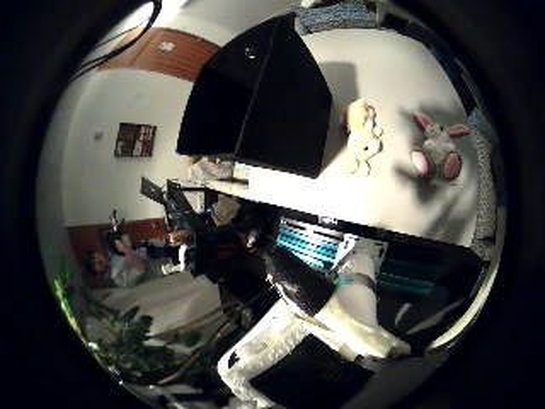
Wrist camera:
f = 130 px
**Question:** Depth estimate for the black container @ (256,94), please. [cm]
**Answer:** about 11.0 cm

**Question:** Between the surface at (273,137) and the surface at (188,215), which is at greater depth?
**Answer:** the surface at (188,215)

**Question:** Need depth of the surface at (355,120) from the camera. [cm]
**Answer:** about 21.3 cm

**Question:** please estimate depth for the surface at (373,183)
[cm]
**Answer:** about 26.3 cm

